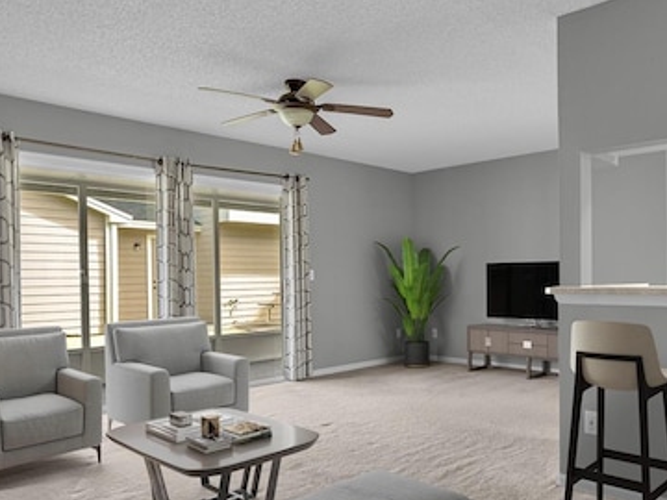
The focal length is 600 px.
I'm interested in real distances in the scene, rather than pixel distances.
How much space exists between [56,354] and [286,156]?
11.0 feet

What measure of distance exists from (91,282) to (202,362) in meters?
1.59

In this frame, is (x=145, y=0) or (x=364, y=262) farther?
(x=364, y=262)

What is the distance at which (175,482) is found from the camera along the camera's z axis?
11.8ft

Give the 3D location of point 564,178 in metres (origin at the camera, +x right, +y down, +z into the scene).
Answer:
(1.29, -0.40, 3.21)

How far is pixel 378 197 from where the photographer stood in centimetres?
780

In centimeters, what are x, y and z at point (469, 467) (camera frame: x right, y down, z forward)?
(83, 133, 352)

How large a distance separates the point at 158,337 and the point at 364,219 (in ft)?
11.3

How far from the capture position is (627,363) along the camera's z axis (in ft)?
7.91

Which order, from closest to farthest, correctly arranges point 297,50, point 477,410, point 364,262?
point 297,50 → point 477,410 → point 364,262

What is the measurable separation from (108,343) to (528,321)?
14.3 ft

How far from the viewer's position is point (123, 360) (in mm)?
4725

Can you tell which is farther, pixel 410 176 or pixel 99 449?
pixel 410 176

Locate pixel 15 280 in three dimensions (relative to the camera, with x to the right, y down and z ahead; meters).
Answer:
(-2.39, 0.25, 5.12)

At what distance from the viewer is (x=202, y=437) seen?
2.92 metres

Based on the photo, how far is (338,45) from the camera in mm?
3811

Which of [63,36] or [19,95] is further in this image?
[19,95]

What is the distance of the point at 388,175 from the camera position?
793 cm

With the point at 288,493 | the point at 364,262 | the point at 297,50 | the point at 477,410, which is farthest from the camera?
the point at 364,262

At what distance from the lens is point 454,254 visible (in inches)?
301

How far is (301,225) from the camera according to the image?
681cm

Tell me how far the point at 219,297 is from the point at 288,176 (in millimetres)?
1498

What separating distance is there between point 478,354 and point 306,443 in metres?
4.80
